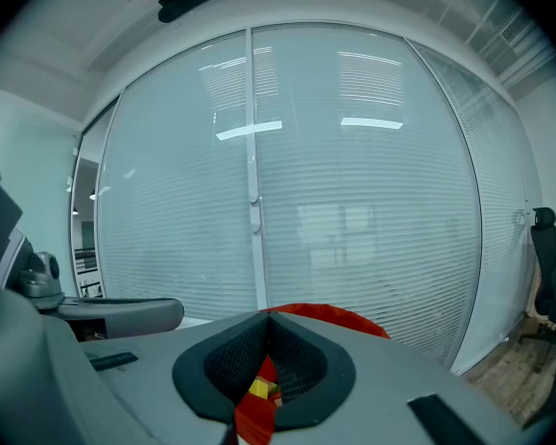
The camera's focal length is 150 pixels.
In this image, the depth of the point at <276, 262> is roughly 18 in.
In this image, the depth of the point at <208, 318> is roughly 19 in.
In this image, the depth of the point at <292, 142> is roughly 19 in.
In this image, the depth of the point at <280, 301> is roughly 18 in.
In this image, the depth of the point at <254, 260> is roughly 18 in.
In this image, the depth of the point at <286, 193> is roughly 19 in.
